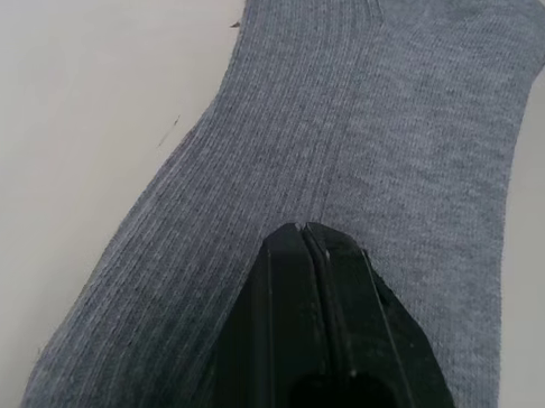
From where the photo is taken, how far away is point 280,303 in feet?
0.212

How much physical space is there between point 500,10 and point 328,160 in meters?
0.087

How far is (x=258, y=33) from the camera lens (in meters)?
0.129

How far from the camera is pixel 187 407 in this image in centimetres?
7.7

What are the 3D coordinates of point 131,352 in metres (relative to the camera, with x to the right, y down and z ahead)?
(-0.025, 0.027, 0.079)

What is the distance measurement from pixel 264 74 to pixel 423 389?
88 mm

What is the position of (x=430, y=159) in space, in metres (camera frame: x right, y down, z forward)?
(0.038, -0.011, 0.107)

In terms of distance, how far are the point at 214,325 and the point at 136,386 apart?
0.056 feet

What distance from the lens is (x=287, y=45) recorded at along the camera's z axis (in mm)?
124

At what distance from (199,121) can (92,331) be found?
0.059 metres

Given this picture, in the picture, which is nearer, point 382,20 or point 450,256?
point 450,256

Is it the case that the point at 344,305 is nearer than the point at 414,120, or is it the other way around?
the point at 344,305

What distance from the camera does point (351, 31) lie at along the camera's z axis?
0.126 m

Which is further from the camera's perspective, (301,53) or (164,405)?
(301,53)

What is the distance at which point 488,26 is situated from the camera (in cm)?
13.5

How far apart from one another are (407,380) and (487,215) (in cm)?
5.9

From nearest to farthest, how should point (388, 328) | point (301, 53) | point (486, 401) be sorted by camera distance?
1. point (388, 328)
2. point (486, 401)
3. point (301, 53)

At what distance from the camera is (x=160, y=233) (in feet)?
0.307

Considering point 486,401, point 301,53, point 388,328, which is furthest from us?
point 301,53

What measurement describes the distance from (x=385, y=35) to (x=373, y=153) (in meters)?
0.042

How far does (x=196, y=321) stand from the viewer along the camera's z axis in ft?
0.277

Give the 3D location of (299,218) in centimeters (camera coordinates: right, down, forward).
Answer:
(0.6, 0.3, 9.9)

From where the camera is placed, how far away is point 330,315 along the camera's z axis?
6.3cm
